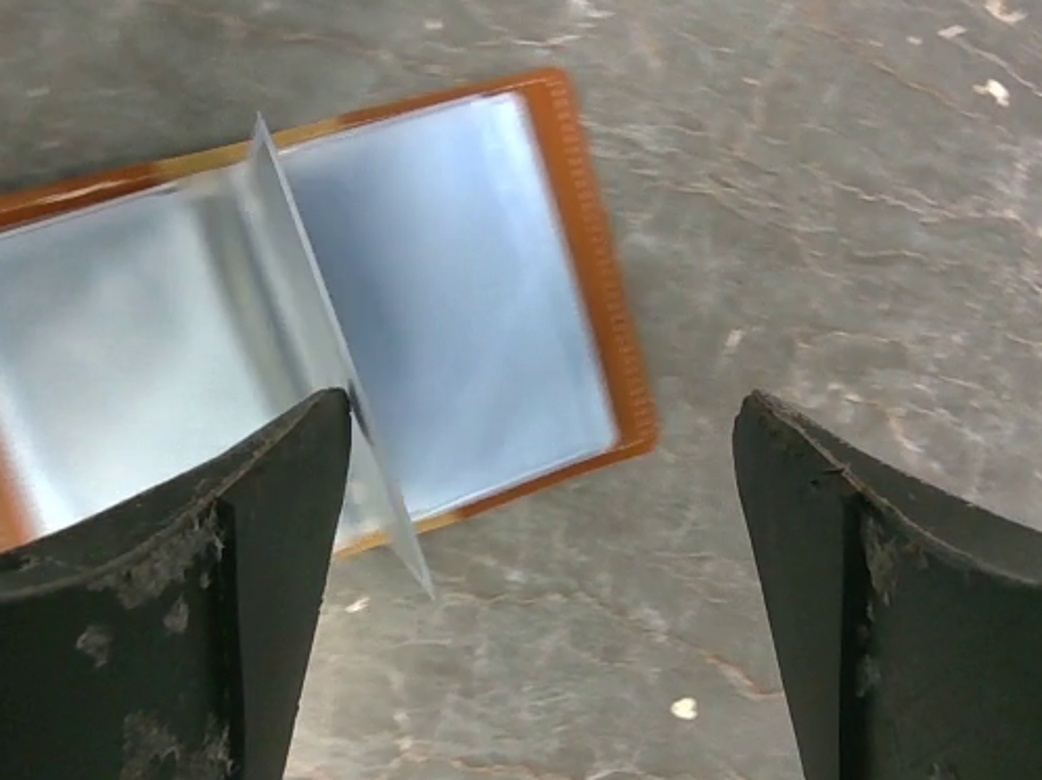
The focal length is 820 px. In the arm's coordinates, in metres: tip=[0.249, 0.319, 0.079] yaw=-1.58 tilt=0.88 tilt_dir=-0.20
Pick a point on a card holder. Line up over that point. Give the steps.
Card holder: pixel (421, 243)
Spot straight below the gripper: (487, 379)
Offset right in the picture ≈ -0.016 m
Offset up in the picture ≈ 0.034 m
Picture right, in the arm's axes = (cos(yaw), sin(yaw)) = (cos(-1.58), sin(-1.58)) = (-0.009, -1.000)
Picture up, in the arm's axes = (-sin(yaw), cos(yaw)) = (1.000, -0.009)
Move = offset right × picture right + offset up × picture up = -0.016 × (-0.009, -1.000) + 0.034 × (1.000, -0.009) = (0.034, 0.016) m
Goal = tip + move = (0.249, 0.319) + (0.034, 0.016) = (0.283, 0.335) m
Distance to move = √(0.034² + 0.016²) = 0.038 m
Lined up before moving (within 0.02 m)? 0.038 ≥ 0.02, so no
